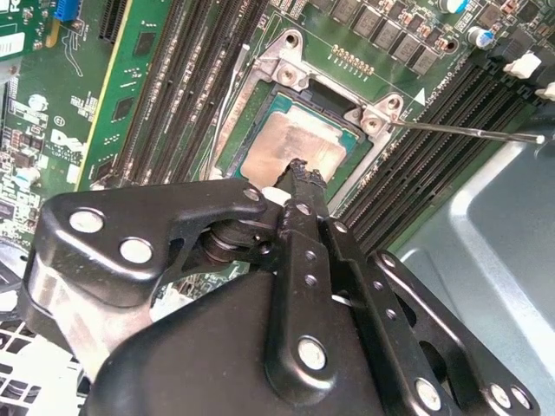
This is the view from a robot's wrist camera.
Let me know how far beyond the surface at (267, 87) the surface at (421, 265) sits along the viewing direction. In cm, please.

3.5

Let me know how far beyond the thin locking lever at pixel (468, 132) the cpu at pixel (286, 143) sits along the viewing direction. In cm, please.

4.7

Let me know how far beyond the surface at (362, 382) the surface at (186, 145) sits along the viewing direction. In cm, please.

10.4

